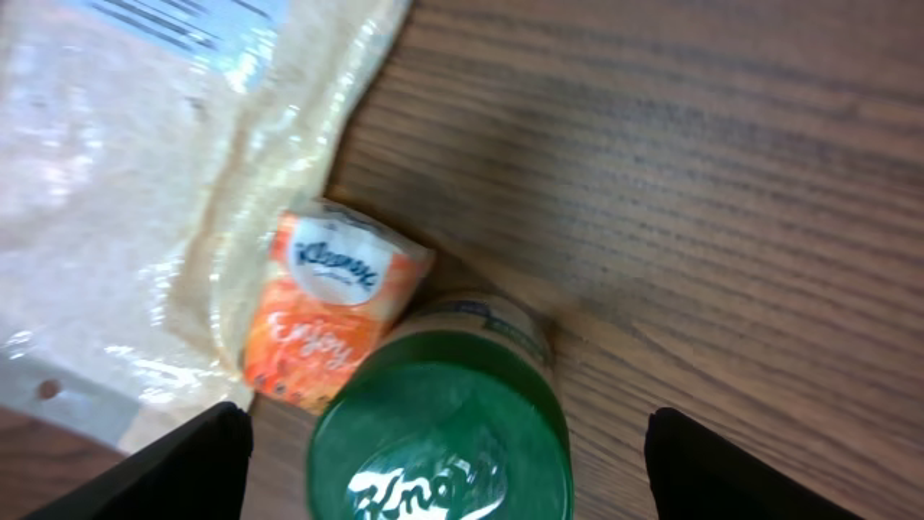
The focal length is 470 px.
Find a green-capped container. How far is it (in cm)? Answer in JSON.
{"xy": [441, 438], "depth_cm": 10.8}
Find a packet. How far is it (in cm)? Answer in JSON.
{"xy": [348, 267], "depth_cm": 16.3}
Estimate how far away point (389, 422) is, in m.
0.109
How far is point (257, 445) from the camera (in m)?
0.212
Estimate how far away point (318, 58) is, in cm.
16.8
